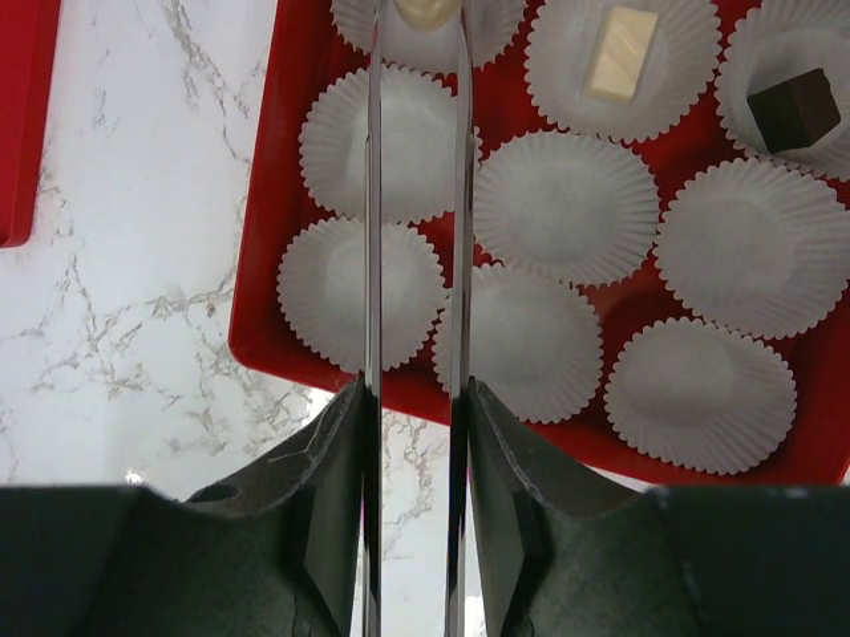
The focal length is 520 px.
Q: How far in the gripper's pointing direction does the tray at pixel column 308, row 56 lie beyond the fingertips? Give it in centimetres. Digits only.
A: 14.1
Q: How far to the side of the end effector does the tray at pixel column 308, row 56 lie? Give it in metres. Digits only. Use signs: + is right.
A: -0.044
